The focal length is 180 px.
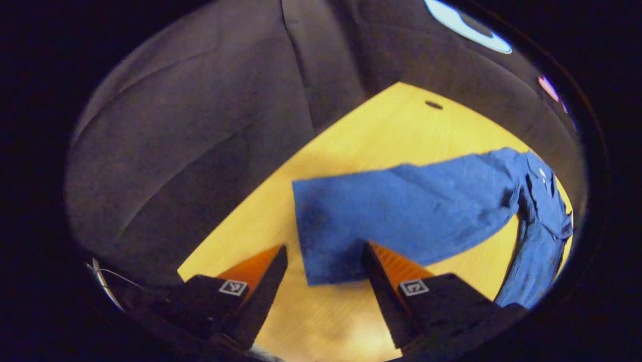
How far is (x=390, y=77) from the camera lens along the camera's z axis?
19.23 inches

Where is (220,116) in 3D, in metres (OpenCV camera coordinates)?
(-0.316, -0.235, 0.449)

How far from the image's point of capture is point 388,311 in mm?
66

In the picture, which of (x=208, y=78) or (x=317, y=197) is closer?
(x=317, y=197)

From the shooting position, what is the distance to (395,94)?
16.18 inches

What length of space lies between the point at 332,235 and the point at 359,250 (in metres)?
0.031

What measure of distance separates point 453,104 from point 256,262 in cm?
65.7

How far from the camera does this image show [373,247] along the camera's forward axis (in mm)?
125

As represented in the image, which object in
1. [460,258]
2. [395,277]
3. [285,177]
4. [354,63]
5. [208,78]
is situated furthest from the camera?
[354,63]

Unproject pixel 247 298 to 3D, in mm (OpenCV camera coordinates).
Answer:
(-38, 66, 63)

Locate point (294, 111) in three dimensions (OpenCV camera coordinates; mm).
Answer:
(-102, -302, 616)

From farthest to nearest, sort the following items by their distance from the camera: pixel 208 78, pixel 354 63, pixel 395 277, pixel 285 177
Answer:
pixel 354 63
pixel 208 78
pixel 285 177
pixel 395 277

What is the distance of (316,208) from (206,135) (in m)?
0.494

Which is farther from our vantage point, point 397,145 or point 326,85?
point 326,85

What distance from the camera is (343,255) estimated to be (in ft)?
0.469

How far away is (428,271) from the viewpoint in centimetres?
8.2

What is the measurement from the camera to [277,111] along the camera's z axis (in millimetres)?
574

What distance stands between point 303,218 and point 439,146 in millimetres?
274

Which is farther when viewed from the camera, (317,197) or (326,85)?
(326,85)

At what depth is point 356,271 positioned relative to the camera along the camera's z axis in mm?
131

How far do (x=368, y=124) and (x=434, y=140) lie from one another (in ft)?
0.425

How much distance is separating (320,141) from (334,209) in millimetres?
134

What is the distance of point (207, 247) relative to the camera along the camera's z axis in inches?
5.96
